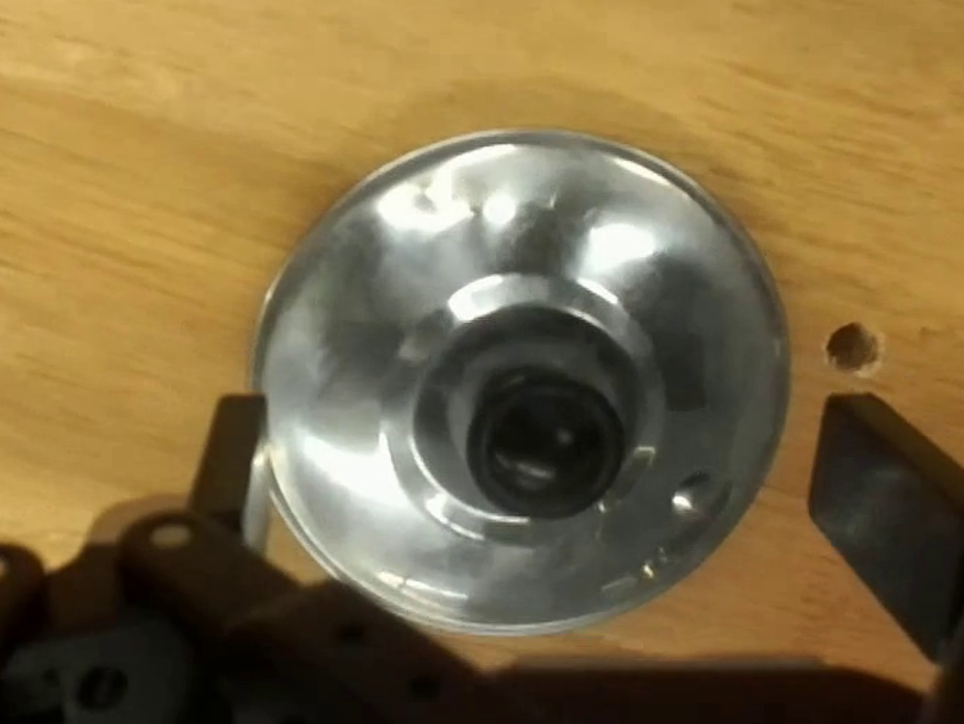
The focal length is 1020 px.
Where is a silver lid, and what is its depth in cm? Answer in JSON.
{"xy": [520, 365], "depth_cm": 15.9}
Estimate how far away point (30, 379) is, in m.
0.19
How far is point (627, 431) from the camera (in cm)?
16.5
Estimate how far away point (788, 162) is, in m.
0.18
